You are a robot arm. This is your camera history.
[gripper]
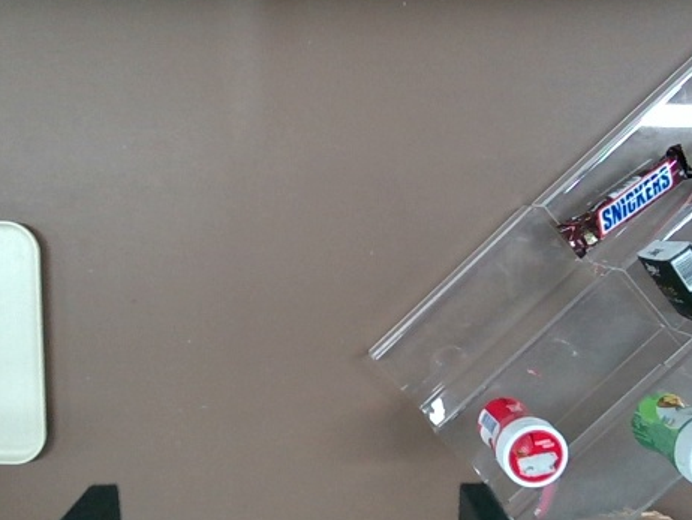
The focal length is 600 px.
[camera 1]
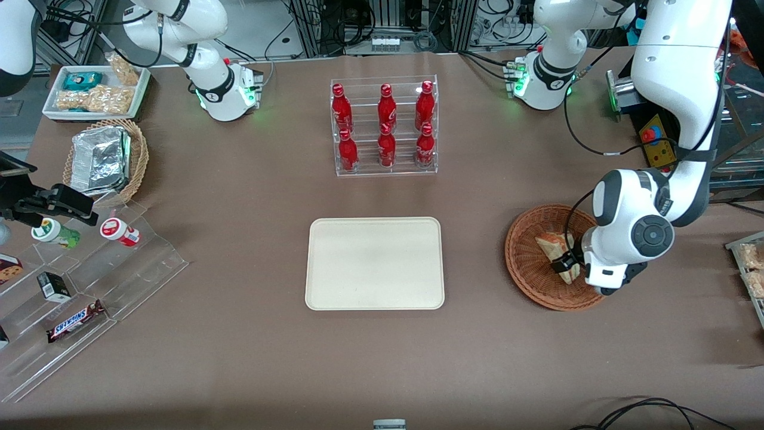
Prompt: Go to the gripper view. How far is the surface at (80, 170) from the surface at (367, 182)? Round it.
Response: ~0.29 m.

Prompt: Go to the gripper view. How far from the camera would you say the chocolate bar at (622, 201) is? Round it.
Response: ~0.56 m.

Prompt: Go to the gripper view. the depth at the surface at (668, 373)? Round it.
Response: ~0.59 m.

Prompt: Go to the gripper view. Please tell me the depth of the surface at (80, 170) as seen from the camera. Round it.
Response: ~0.60 m.

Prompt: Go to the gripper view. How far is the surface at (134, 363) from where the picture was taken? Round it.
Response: ~0.61 m.

